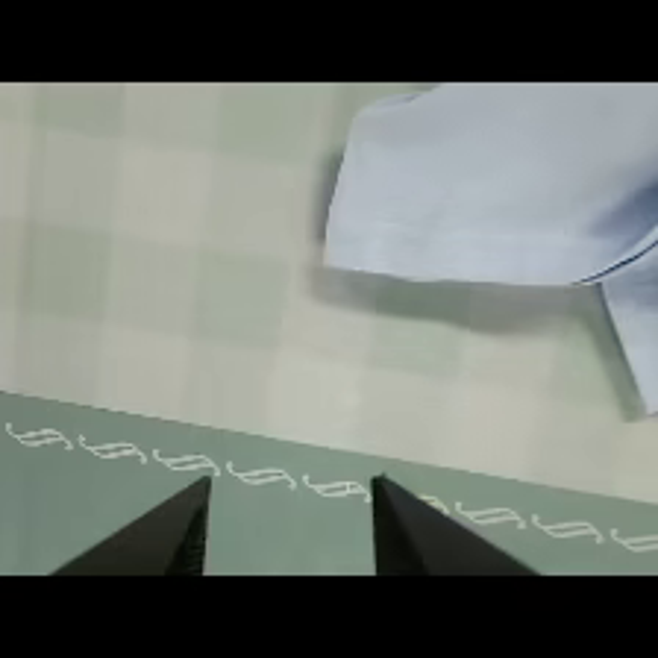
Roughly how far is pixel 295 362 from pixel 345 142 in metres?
0.096

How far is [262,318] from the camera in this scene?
0.972 feet

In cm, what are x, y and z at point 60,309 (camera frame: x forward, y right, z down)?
(30.3, -10.1, -2.5)

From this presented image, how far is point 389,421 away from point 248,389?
0.213 feet

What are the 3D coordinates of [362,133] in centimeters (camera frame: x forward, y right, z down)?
(27.8, 3.2, -9.6)

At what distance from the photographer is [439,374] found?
295 millimetres

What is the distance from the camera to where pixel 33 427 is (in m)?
0.315

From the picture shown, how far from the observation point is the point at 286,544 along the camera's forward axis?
316mm

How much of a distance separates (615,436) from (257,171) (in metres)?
0.193

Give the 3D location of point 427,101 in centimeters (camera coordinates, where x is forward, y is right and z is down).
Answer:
(27.3, 5.7, -10.7)

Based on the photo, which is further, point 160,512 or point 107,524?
point 107,524

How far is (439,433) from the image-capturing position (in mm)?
300

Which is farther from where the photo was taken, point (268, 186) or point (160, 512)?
point (268, 186)

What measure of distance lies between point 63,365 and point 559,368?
0.724ft

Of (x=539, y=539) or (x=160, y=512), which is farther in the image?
(x=539, y=539)

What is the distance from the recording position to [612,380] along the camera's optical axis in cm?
29.1

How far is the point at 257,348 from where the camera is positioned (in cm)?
29.9

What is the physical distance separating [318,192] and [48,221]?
119 millimetres

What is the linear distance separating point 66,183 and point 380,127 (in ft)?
0.447

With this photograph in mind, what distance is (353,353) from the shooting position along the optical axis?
29.6 centimetres

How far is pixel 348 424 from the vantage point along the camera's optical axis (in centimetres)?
30.3
